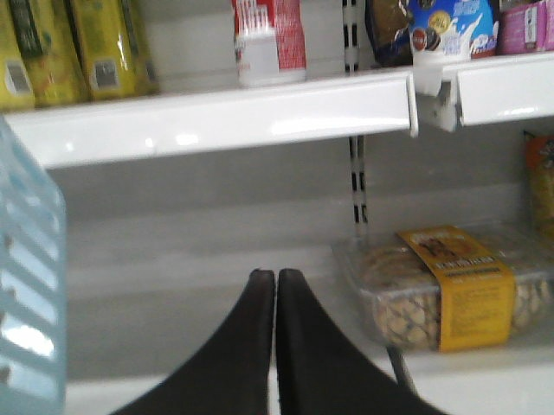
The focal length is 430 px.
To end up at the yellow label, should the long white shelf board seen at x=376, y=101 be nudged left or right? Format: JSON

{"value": "right"}

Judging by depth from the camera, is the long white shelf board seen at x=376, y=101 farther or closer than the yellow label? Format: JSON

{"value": "closer"}

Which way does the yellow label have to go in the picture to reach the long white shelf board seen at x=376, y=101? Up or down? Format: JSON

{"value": "up"}

